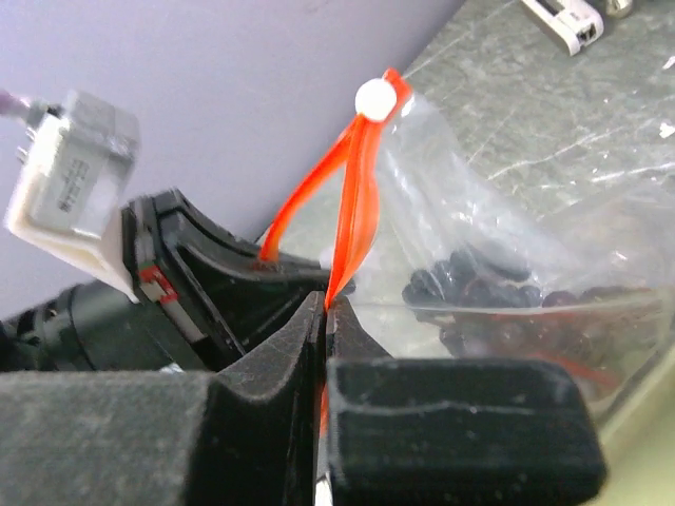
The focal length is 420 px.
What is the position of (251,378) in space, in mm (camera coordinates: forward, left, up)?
(76, 17, -24)

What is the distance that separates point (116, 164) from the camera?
0.459 ft

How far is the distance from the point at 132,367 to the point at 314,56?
47.6 centimetres

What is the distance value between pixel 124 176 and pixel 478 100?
44.4 centimetres

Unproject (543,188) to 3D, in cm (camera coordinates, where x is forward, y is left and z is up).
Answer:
(40.8, -19.6, 6.1)

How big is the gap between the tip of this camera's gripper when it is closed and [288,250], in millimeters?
468

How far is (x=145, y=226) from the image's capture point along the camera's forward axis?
181mm

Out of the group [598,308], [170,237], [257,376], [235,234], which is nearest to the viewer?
[257,376]

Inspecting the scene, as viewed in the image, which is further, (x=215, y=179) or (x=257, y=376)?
(x=215, y=179)

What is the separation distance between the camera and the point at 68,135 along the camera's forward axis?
0.427 feet

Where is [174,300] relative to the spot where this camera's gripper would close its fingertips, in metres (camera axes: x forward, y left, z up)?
(0.025, 0.069, -0.005)

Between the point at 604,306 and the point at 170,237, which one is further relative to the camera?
the point at 604,306

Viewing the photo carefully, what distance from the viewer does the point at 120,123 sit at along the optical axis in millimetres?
145

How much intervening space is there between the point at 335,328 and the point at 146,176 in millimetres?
529

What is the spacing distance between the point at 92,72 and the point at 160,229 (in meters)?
0.378

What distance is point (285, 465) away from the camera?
0.061 m

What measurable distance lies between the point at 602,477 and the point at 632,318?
1.128 feet

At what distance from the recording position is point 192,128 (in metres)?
0.536

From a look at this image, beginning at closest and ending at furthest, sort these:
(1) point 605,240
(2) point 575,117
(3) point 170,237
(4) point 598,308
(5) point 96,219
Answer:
(5) point 96,219, (3) point 170,237, (4) point 598,308, (1) point 605,240, (2) point 575,117

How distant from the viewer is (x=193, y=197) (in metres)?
0.602

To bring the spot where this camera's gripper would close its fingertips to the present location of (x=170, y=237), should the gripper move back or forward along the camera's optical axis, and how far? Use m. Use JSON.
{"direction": "forward", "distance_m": 0.026}

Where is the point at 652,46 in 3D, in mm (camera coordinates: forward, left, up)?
(388, -290, 192)

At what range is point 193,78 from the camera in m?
0.499

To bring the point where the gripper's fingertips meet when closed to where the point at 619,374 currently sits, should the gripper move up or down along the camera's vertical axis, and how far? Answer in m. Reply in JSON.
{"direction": "down", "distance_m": 0.072}

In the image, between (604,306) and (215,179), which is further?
(215,179)

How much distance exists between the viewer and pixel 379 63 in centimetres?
59.6

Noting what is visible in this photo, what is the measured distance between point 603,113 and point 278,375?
440 millimetres
